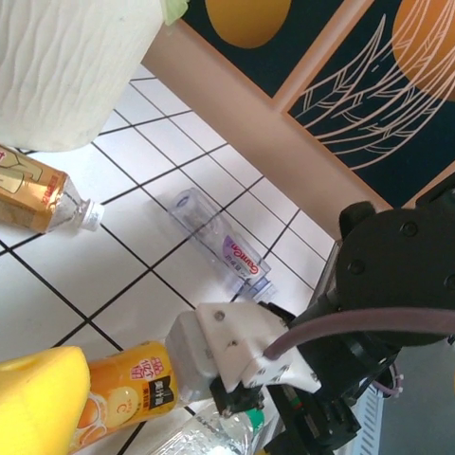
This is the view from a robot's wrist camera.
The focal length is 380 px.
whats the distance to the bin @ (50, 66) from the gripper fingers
Estimated at 40.6cm.

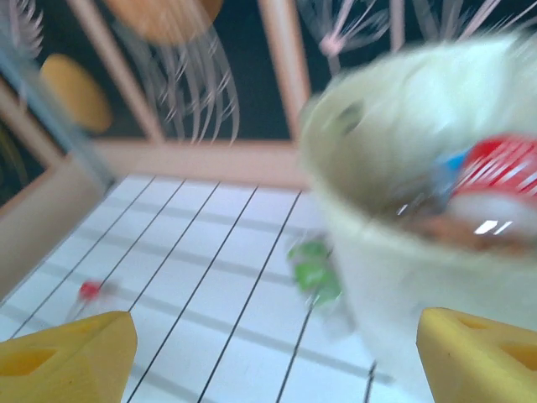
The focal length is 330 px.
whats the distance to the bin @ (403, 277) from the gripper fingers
Estimated at 12.9cm.

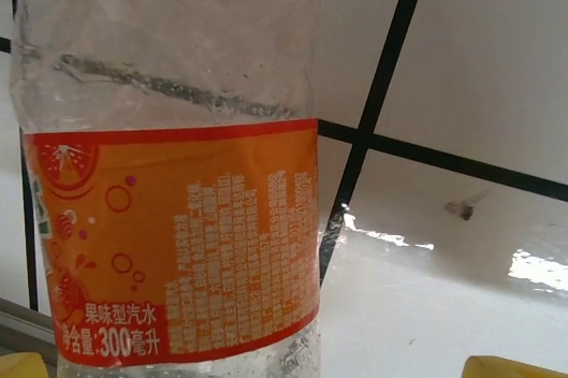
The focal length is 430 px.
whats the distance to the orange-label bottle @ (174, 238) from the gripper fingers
Estimated at 4.2cm.

